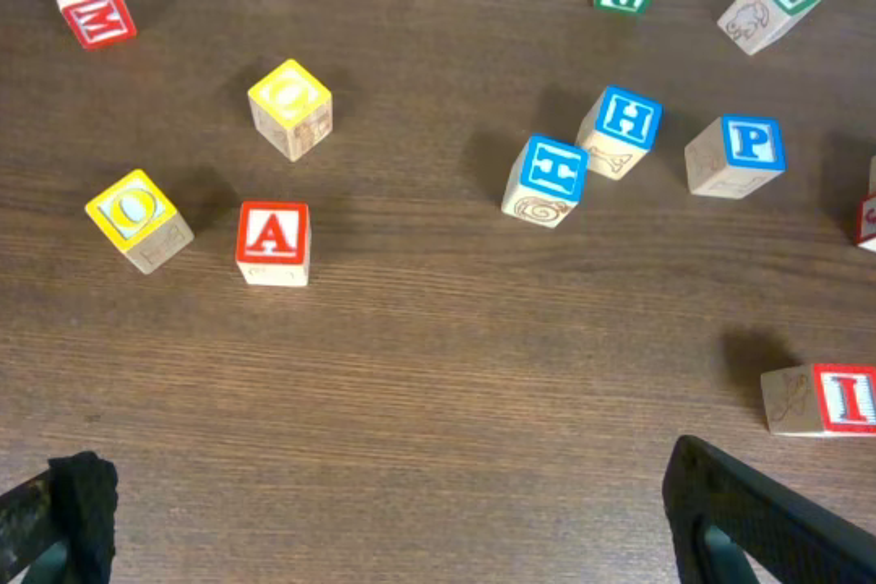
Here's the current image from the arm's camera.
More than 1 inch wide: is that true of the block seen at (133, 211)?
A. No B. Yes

B

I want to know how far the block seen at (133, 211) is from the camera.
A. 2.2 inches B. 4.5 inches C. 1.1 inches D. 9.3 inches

D

